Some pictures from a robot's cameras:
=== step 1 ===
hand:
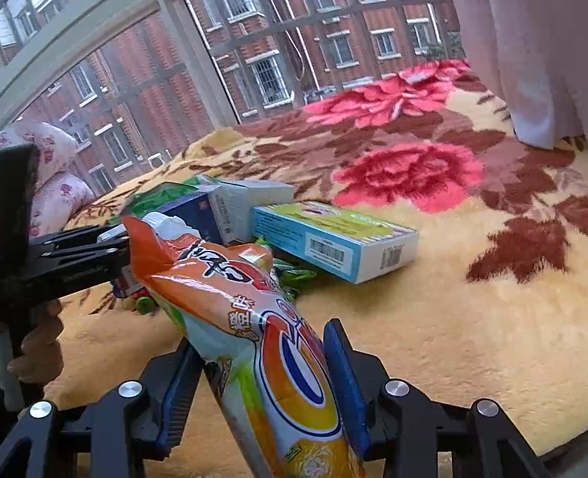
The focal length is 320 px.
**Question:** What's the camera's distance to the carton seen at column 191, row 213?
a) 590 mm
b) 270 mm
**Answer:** b

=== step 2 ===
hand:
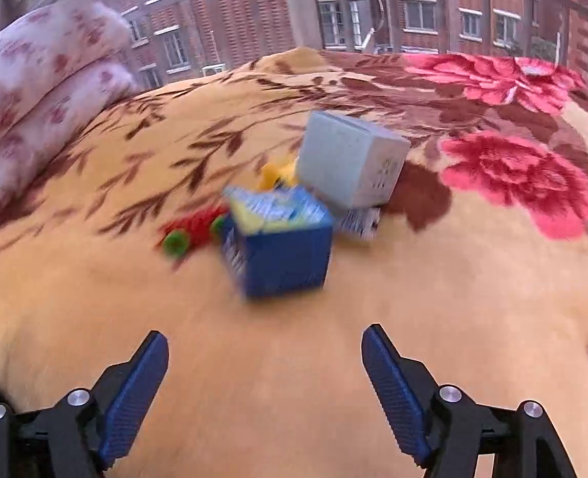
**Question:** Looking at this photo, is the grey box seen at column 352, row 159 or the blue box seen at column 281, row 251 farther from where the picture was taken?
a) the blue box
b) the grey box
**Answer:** b

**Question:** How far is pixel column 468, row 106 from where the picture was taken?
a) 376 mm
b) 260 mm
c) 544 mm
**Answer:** a

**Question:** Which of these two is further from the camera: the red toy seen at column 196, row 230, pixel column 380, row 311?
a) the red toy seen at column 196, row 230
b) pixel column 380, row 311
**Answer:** a

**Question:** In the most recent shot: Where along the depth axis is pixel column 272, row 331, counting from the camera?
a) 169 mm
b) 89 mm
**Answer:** a

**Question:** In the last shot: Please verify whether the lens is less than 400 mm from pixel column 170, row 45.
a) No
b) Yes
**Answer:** a

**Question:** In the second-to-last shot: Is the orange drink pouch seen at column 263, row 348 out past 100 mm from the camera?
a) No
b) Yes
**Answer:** a

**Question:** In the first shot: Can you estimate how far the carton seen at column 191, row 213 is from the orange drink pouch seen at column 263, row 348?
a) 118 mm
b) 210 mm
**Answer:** b

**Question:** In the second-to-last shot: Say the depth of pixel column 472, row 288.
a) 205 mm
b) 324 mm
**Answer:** a

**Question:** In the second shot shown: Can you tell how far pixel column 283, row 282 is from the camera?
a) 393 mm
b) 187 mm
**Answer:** b

